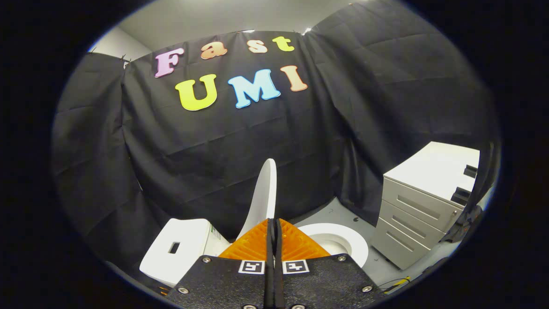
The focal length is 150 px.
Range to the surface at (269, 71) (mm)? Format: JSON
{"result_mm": 1101}
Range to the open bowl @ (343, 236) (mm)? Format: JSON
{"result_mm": 400}
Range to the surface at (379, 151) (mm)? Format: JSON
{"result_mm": 928}
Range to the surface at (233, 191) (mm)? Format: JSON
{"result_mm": 1037}
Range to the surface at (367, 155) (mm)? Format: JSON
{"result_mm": 1014}
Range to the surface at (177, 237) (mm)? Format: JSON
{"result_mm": 344}
